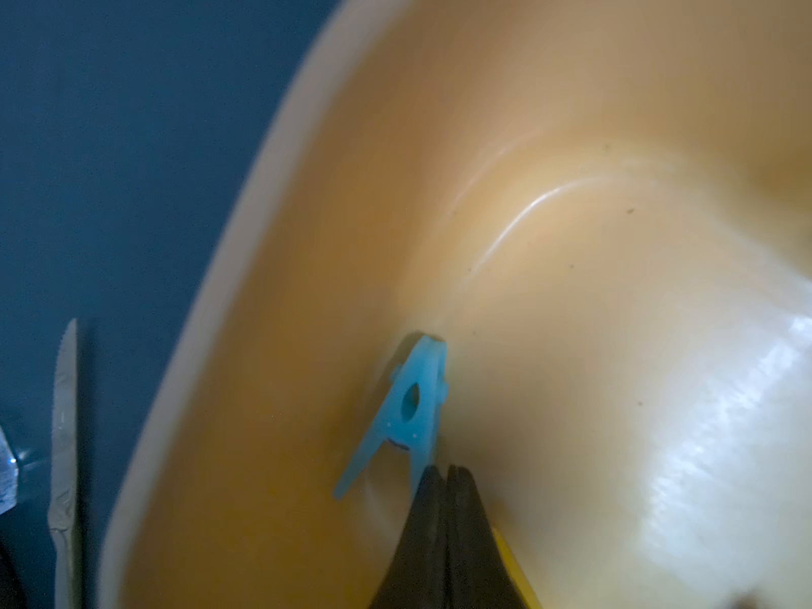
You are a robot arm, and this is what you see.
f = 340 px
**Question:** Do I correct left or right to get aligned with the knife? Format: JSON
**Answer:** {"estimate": "left"}

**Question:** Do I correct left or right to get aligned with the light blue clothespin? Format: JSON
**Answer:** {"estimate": "left"}

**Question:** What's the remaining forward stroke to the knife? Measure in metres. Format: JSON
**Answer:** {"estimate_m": 0.043}

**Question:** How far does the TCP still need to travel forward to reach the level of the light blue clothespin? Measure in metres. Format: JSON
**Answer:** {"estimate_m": 0.007}

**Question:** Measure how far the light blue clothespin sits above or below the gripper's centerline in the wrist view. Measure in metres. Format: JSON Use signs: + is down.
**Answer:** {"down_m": -0.017}

